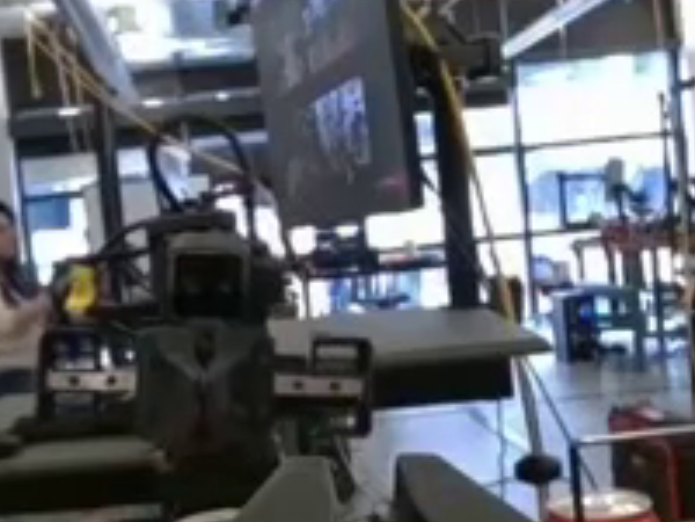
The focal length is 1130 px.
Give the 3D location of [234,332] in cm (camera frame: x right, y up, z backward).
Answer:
(-6.0, -3.8, -58.7)

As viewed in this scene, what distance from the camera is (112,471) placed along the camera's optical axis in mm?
1186

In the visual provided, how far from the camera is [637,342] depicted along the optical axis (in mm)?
5096

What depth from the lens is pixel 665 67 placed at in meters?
5.44

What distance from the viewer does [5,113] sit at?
17.651ft

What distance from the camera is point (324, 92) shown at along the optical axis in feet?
4.57

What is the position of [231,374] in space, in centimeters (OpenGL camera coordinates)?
(-6.1, -5.8, -57.3)

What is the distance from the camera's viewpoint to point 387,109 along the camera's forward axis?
118.5 centimetres

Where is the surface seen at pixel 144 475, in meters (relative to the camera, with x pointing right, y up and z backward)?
(-0.220, -0.230, -1.190)

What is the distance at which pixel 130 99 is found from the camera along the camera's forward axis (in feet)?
16.77

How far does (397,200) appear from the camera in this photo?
1182mm

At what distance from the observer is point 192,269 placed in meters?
0.64
